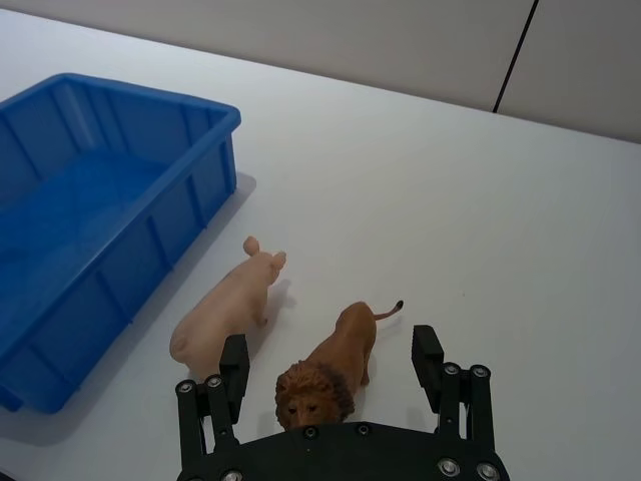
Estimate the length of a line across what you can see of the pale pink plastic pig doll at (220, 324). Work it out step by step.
True size ~ 8.6 cm
Opposite edges: (188, 366), (278, 252)
Size in pixels = sqrt((278 - 188)**2 + (366 - 252)**2) = 145 px
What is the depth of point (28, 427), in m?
0.207
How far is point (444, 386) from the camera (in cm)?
14.5
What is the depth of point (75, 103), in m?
0.348
